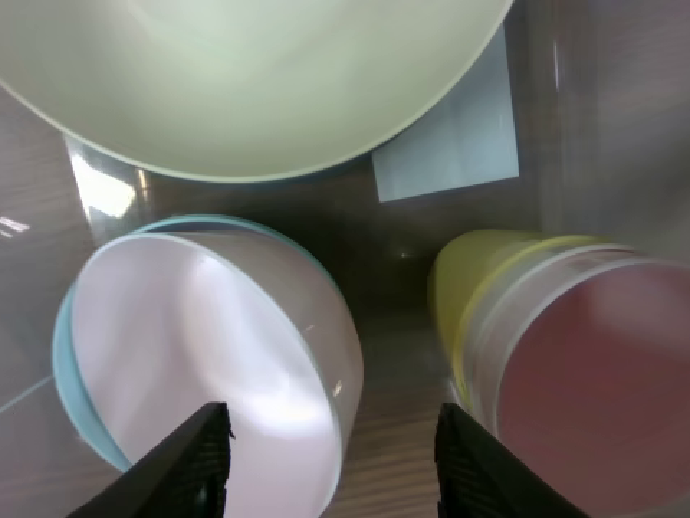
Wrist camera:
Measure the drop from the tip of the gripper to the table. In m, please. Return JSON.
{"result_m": 0.152}
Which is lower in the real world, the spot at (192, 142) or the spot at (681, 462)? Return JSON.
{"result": "spot at (192, 142)"}
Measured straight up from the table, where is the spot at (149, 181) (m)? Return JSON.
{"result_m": 0.000}
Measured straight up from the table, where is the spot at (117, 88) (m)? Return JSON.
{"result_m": 0.045}
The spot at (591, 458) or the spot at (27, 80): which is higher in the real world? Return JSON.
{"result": "spot at (591, 458)"}
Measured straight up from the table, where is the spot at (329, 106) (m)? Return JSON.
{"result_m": 0.038}
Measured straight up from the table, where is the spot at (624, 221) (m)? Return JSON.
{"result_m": 0.000}
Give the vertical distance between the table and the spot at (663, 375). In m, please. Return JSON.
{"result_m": 0.125}
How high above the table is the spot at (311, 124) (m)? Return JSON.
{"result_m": 0.044}
